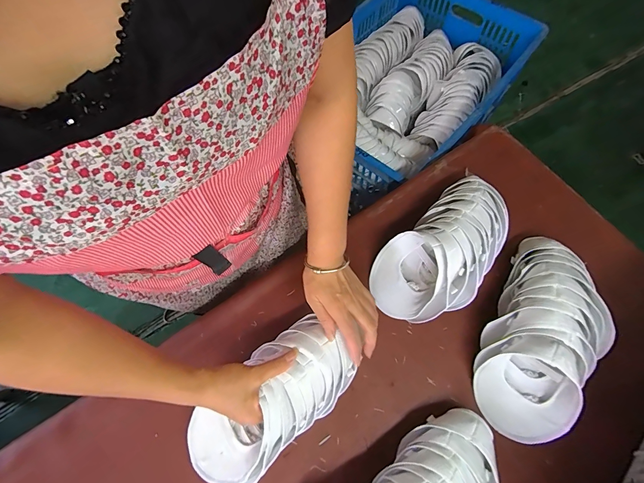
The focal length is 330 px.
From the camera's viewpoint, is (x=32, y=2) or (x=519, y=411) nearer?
(x=32, y=2)

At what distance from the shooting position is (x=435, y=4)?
1.031m

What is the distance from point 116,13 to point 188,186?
0.092 m

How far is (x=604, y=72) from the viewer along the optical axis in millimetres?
1593

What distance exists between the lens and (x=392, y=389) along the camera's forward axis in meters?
0.535

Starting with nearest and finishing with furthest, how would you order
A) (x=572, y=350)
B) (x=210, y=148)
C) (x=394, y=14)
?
(x=210, y=148)
(x=572, y=350)
(x=394, y=14)

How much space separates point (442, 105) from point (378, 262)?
0.597 metres

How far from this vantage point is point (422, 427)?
0.482m

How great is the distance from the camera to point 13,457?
0.521 meters

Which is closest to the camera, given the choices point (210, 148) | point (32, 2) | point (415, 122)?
point (32, 2)

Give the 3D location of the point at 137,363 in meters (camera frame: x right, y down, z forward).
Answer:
(-0.212, 0.140, 0.373)

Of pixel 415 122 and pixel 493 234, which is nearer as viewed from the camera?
pixel 493 234

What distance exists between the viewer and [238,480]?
0.443 meters

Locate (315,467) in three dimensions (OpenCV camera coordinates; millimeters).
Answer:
(-9, 344, 495)

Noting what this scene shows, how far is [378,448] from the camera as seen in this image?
50.0 cm

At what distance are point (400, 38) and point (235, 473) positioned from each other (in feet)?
3.839

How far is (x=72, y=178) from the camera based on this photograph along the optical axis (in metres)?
0.157

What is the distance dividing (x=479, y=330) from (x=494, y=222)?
0.608ft

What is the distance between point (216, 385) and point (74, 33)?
37.9 centimetres

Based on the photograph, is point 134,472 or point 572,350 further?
point 134,472

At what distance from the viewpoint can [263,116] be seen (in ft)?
0.691

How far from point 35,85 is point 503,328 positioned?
0.592 metres

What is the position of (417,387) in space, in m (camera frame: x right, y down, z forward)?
(0.157, 0.241, 0.535)
